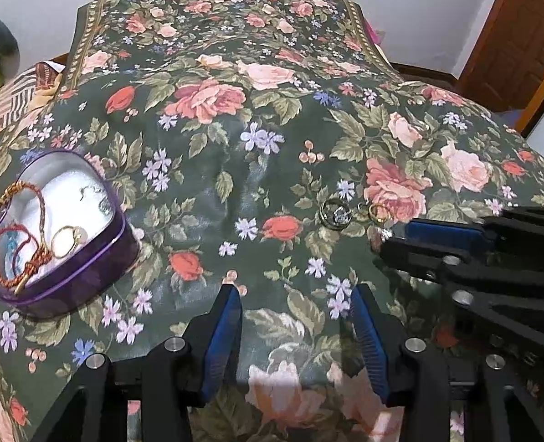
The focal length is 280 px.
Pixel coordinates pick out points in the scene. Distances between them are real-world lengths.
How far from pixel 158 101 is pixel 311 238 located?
15.3 centimetres

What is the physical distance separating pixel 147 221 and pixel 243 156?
2.91 inches

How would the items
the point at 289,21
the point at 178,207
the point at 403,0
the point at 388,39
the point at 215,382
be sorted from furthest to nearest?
the point at 388,39, the point at 403,0, the point at 289,21, the point at 178,207, the point at 215,382

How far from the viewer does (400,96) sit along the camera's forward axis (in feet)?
0.787

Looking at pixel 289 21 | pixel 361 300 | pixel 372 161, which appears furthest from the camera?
pixel 289 21

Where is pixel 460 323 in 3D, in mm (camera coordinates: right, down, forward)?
(68, 38, 80)

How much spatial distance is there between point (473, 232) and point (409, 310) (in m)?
0.059

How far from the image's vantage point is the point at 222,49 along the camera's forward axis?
31.6 centimetres

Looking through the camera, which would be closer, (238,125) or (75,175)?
(75,175)

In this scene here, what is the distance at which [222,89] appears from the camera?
205 millimetres

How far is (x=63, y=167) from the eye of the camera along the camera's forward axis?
14.4 cm

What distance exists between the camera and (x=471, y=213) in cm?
16.5

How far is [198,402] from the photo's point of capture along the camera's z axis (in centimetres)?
6.5

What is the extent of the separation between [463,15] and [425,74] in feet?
1.995

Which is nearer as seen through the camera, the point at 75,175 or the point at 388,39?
the point at 75,175

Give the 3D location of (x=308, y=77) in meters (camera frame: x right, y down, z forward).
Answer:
(0.033, -0.139, 0.246)

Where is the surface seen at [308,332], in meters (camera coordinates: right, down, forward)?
(0.018, 0.056, 0.132)

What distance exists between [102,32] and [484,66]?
7.136ft

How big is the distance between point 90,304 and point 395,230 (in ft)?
0.644

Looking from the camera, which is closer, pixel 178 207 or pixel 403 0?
pixel 178 207

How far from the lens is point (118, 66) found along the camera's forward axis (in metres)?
0.368

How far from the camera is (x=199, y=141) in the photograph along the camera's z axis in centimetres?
17.9

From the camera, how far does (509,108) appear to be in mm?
1218
